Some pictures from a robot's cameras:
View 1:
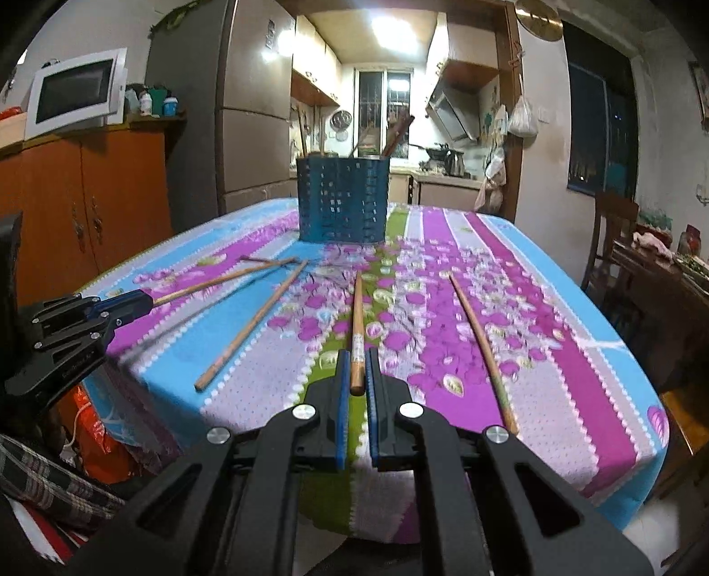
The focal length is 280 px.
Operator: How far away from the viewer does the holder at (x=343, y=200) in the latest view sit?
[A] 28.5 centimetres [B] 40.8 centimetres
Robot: B
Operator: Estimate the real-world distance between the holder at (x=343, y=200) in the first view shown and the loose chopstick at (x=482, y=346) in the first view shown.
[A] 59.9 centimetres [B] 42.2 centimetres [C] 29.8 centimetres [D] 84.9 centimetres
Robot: C
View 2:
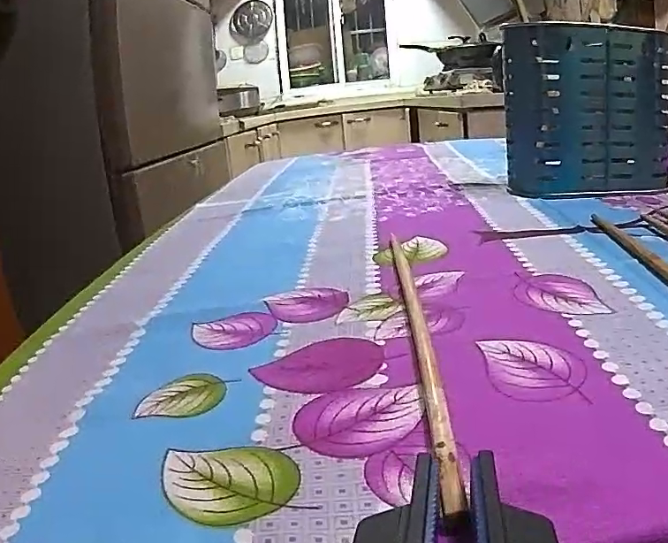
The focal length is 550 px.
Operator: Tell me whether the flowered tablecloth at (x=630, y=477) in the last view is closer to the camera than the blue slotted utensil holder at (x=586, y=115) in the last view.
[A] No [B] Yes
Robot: B
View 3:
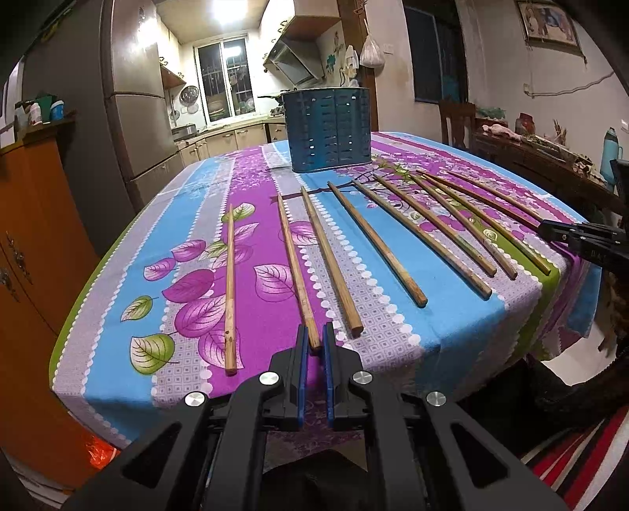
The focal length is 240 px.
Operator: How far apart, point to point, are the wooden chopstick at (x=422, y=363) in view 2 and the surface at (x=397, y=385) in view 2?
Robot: 1.2 centimetres
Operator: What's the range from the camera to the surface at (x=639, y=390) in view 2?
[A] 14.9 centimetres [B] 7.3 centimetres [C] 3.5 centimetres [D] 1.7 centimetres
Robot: A
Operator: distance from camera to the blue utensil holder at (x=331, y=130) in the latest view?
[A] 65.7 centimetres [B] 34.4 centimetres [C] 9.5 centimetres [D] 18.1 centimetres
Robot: B
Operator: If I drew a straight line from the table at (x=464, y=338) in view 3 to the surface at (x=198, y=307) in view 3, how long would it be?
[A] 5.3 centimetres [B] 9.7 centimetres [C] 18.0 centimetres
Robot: C
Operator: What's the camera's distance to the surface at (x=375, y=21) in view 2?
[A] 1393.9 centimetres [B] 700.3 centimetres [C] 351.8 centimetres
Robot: C
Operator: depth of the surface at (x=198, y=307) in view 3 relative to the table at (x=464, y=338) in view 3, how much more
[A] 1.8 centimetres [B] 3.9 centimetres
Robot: B
